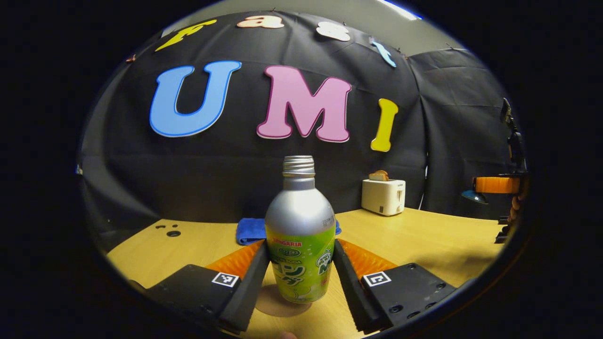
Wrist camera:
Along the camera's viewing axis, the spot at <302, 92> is 0.43 m out.
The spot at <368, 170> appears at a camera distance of 0.55 m.
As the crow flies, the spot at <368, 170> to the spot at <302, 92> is 0.40 m.
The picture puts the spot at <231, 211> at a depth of 0.42 m.
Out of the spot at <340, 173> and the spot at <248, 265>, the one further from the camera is the spot at <340, 173>.
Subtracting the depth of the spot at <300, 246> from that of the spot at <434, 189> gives 0.39 m.
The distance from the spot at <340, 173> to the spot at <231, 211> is 0.39 m.
